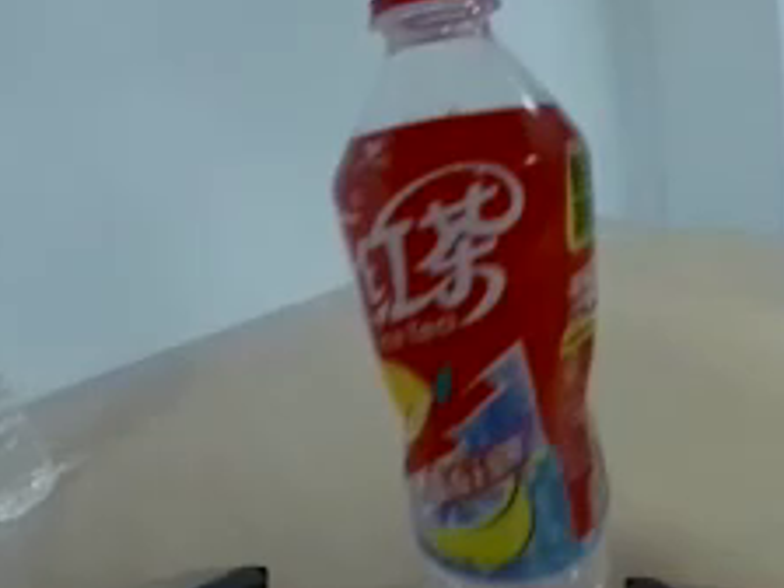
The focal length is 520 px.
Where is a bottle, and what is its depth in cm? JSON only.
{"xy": [460, 187], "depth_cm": 10.4}
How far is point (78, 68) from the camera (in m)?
0.431
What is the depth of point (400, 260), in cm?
11.2
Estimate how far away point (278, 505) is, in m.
0.268
